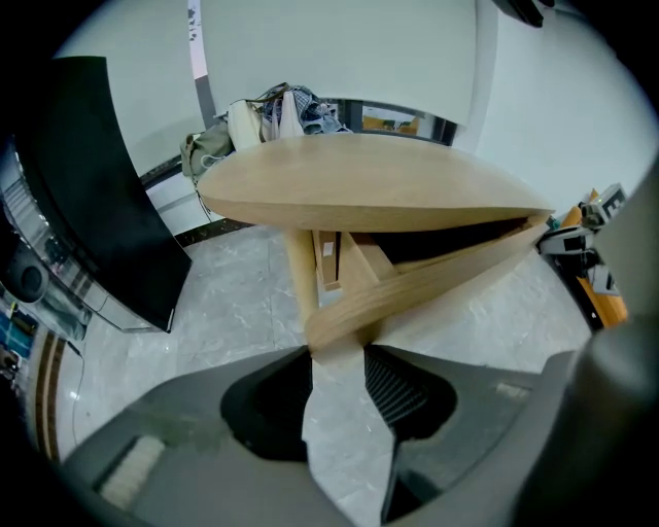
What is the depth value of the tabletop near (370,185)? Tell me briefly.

I'd say 85 mm.

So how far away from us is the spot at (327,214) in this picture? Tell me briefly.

Approximately 73 mm.

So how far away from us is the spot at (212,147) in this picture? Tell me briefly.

That's 480 mm.

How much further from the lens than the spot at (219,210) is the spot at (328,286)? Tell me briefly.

By about 91 mm.

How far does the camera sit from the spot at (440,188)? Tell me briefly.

The depth is 88 mm.

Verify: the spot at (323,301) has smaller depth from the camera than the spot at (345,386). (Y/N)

N.

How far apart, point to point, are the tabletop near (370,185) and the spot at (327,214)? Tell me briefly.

~36 mm

